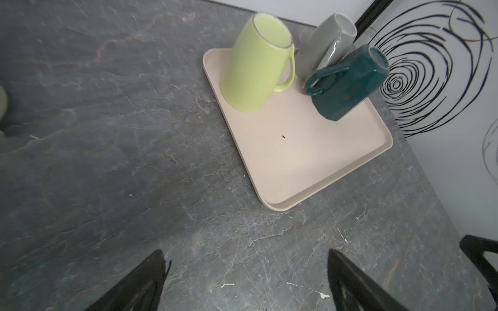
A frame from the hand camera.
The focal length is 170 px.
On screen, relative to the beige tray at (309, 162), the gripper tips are lower.
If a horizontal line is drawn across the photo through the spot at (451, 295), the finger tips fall above it.
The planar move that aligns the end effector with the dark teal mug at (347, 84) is 6.8 inches to the right and 2.3 inches up.
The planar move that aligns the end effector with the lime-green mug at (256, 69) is 0.4 inches to the right and 3.2 inches up.
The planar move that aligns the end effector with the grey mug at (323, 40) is 5.3 inches to the right and 4.8 inches up.
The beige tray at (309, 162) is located 9.3 inches from the end effector's fingertips.
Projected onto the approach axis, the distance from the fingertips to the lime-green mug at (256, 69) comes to 7.2 inches.
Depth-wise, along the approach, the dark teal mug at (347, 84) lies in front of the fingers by 10.2 inches.
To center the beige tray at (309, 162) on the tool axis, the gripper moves 4.3 inches to the right and 2.2 inches down.
